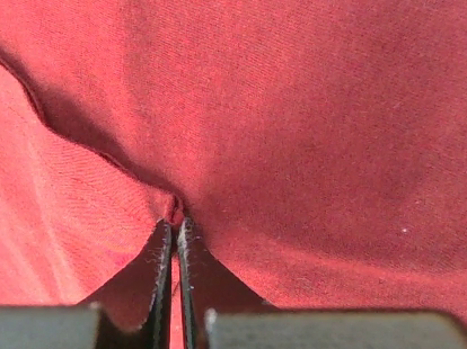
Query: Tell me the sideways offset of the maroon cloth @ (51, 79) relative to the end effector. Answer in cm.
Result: left: 4.4 centimeters
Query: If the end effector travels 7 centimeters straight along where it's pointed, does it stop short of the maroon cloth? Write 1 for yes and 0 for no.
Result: 0
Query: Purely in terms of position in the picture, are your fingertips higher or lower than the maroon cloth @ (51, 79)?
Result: lower
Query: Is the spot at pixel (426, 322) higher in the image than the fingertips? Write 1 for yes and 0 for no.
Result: 0
